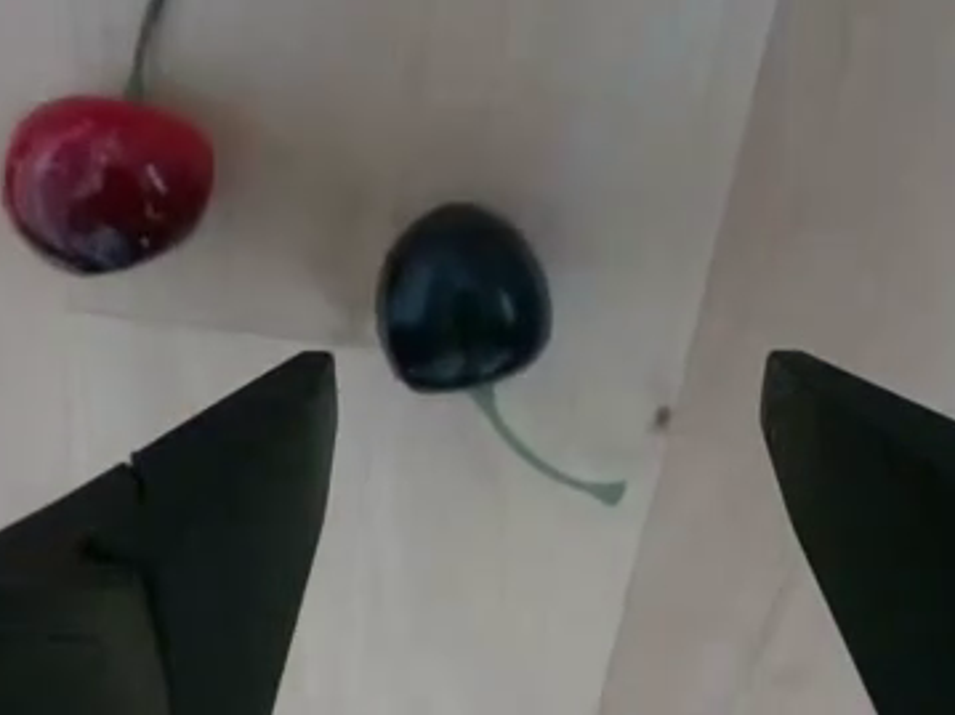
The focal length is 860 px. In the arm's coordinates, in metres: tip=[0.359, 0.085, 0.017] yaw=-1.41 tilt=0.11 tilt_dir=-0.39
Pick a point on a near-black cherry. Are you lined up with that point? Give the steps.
Near-black cherry: pixel (461, 296)
Going straight down, the gripper lands at: (551, 370)
Offset right in the image: about -0.012 m
Offset up in the image: about 0.012 m
Image right, in the arm's axes = (cos(yaw), sin(yaw)) = (cos(-1.41), sin(-1.41)) = (0.160, -0.987)
Image up, in the arm's axes = (-sin(yaw), cos(yaw)) = (0.987, 0.160)
Move = offset right * image right + offset up * image up = -0.012 * (0.160, -0.987) + 0.012 * (0.987, 0.160) = (0.010, 0.014) m
Target = tip + move = (0.359, 0.085) + (0.010, 0.014) = (0.369, 0.099) m
Distance to move = sqrt(0.010^2 + 0.014^2) = 0.017 m
Lined up (within 0.02 m)? 0.017 < 0.02, so yes
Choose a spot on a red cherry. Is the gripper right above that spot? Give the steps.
Red cherry: pixel (107, 182)
Going straight down, the gripper lands at: (551, 370)
Offset right in the image: about -0.055 m
Offset up in the image: about 0.027 m
Image right, in the arm's axes = (cos(yaw), sin(yaw)) = (cos(-1.41), sin(-1.41)) = (0.160, -0.987)
Image up, in the arm's axes = (-sin(yaw), cos(yaw)) = (0.987, 0.160)
Move = offset right * image right + offset up * image up = -0.055 * (0.160, -0.987) + 0.027 * (0.987, 0.160) = (0.018, 0.059) m
Target = tip + move = (0.359, 0.085) + (0.018, 0.059) = (0.377, 0.144) m
Distance to move = sqrt(0.018^2 + 0.059^2) = 0.062 m
Lined up (within 0.02 m)? 0.062 >= 0.02, so no
